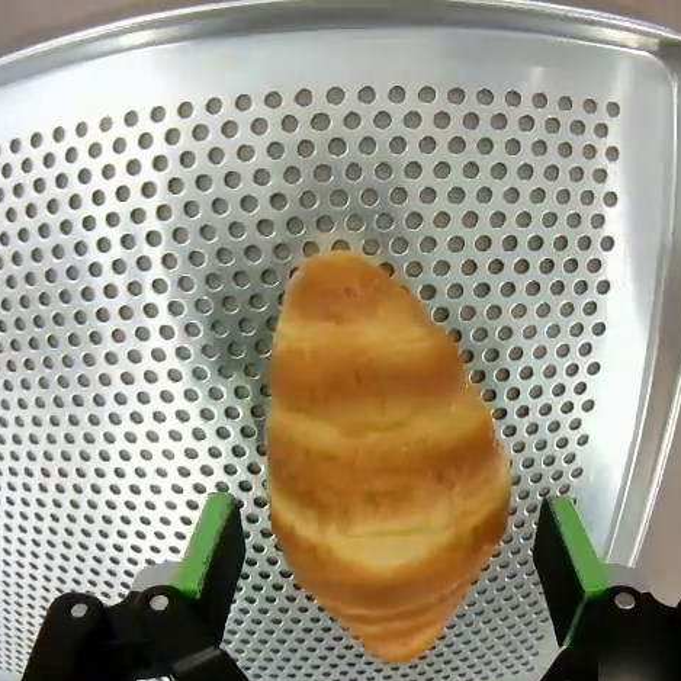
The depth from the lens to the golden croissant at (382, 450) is 120 millimetres.
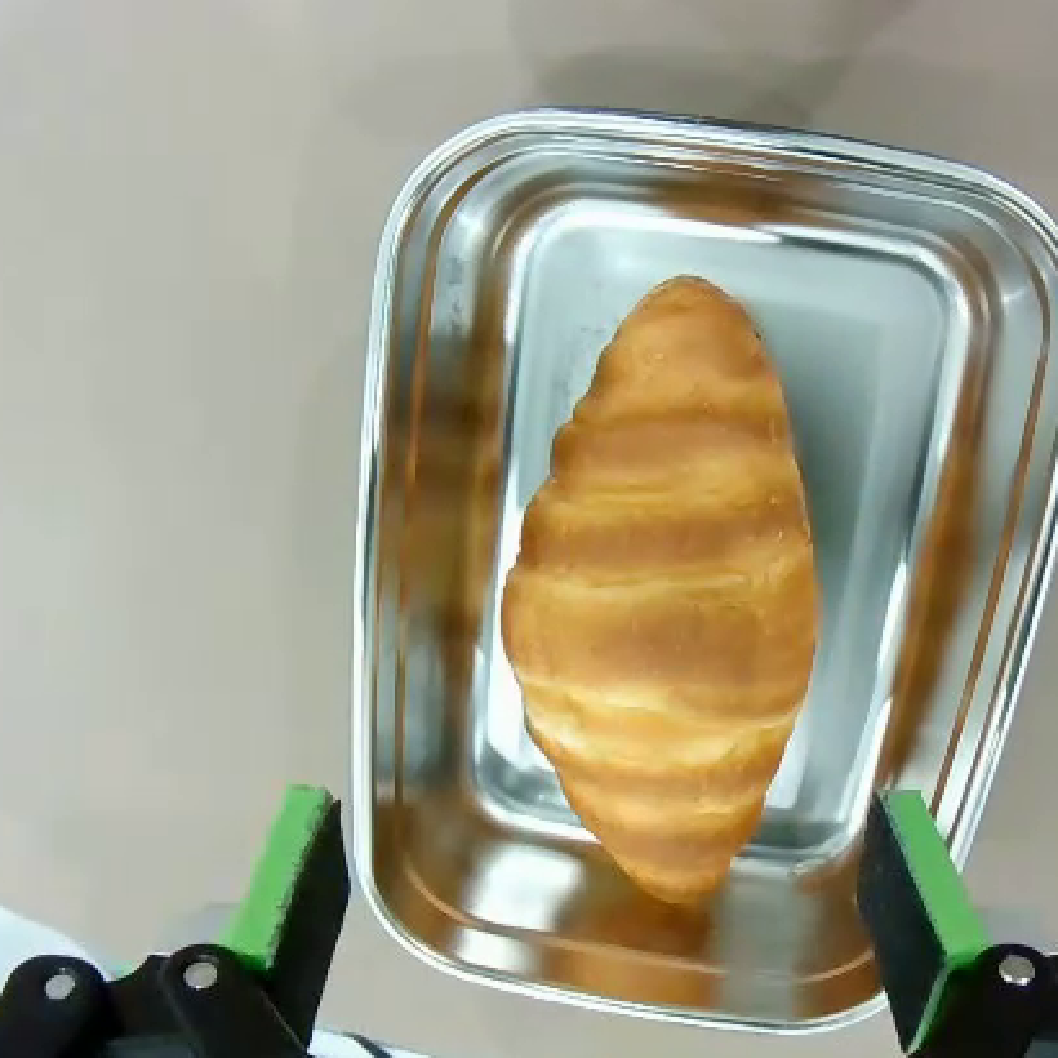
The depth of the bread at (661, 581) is 183 millimetres.
